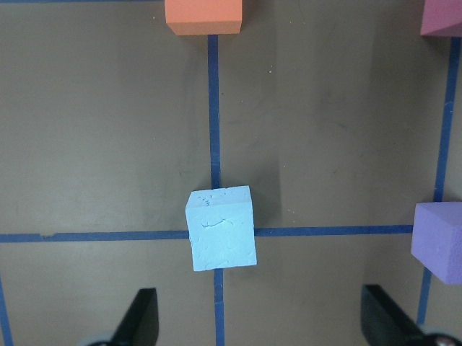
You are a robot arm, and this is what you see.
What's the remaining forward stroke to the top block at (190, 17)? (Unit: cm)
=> 11.9 cm
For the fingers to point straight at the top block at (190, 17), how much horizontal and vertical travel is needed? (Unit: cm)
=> 4.5 cm left / 16.6 cm up
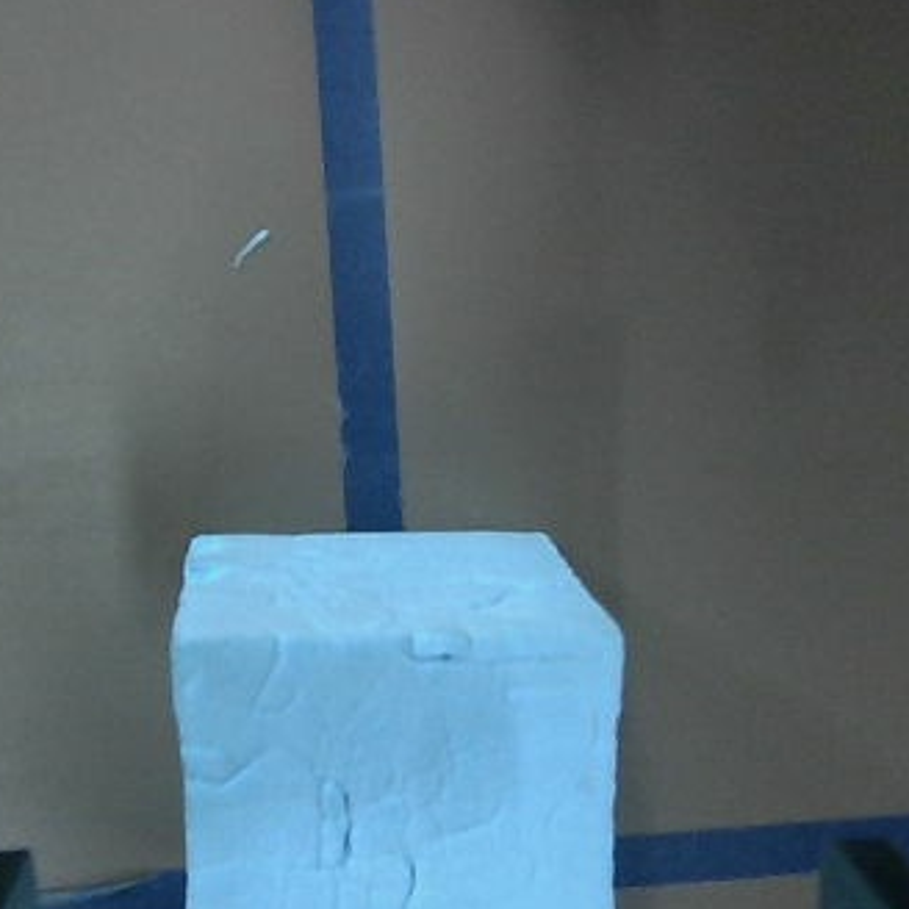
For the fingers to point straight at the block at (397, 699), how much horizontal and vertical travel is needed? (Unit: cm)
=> 0.3 cm left / 2.1 cm up
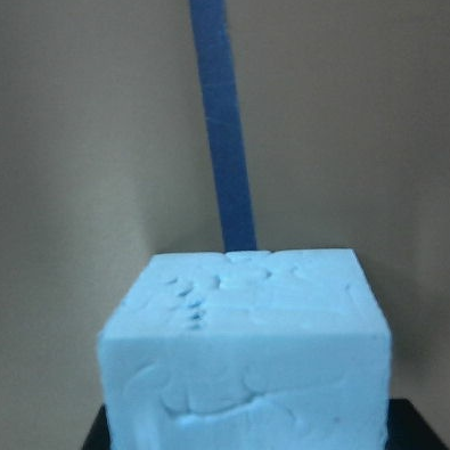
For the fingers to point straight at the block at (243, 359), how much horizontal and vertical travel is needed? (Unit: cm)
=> 0.6 cm left / 3.8 cm up
